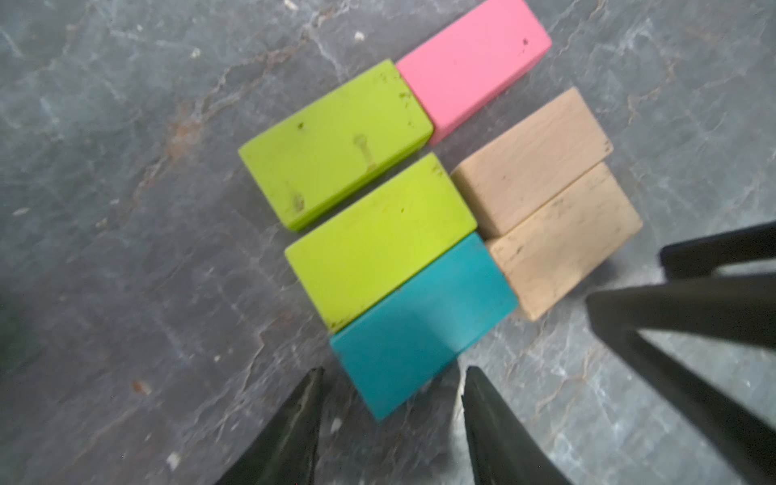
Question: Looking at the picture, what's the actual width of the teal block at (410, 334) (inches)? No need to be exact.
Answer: approx. 1 inch

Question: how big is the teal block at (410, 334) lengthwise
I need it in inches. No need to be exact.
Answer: approx. 2 inches

